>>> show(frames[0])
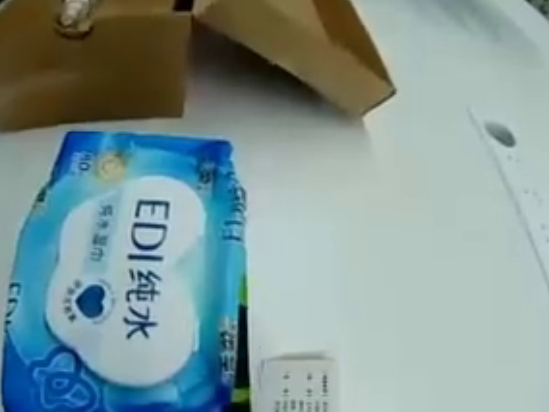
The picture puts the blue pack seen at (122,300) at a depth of 17.2 centimetres.
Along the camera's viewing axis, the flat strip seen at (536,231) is 31.3 centimetres out.
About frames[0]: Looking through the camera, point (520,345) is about 23.8 centimetres away.
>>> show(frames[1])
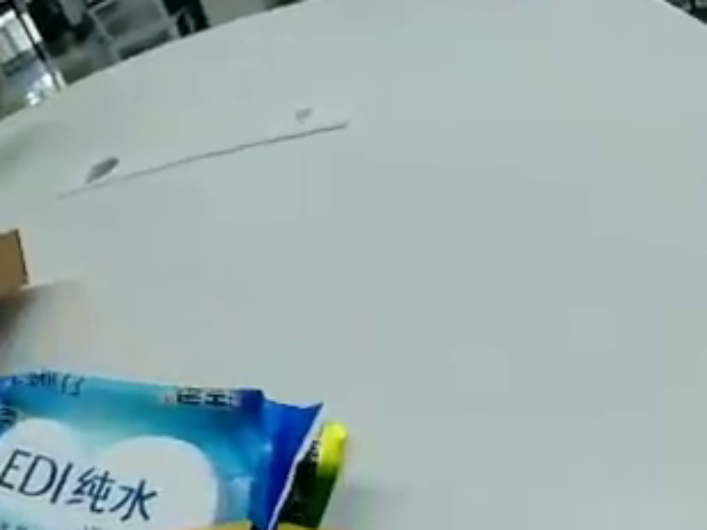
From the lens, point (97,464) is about 14.0 centimetres away.
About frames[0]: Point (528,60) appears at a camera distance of 59.8 centimetres.
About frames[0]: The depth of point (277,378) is 12.8 centimetres.
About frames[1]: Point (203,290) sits 25.3 centimetres from the camera.
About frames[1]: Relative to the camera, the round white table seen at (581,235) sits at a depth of 22.1 centimetres.
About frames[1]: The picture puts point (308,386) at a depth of 19.1 centimetres.
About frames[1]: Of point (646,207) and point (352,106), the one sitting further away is point (352,106).
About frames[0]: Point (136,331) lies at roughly 16.5 centimetres from the camera.
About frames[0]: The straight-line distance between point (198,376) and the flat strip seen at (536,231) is 31.3 centimetres.
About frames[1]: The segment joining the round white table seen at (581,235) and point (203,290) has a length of 19.9 centimetres.
